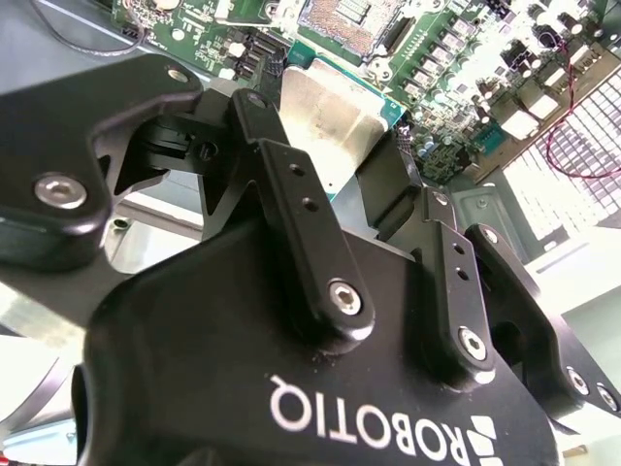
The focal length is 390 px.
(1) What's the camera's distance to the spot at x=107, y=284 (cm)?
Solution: About 6.9 centimeters.
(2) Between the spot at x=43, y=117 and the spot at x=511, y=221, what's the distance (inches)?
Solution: About 11.5 inches.
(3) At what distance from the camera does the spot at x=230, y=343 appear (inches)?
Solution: About 2.5 inches.
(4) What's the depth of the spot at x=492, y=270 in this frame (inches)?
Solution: About 4.9 inches.
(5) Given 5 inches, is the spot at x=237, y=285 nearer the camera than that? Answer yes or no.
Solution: Yes.
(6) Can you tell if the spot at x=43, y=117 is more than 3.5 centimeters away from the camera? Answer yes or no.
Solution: Yes.
